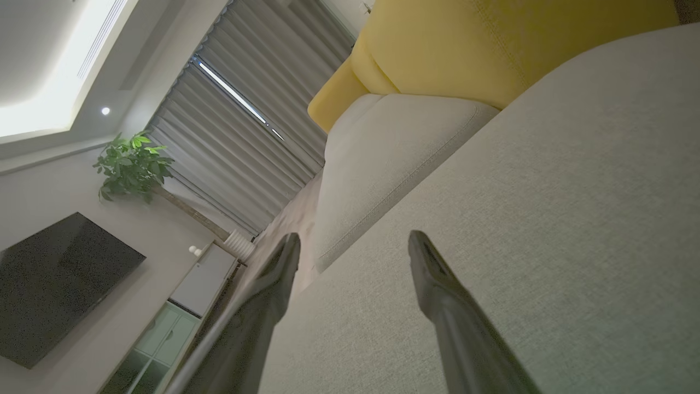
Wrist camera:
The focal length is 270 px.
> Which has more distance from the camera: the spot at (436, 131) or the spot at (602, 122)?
spot at (436, 131)
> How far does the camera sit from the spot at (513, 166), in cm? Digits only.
28.1
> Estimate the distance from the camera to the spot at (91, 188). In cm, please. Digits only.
262.4
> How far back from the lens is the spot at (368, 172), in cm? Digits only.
69.3
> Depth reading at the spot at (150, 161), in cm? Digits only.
284.6
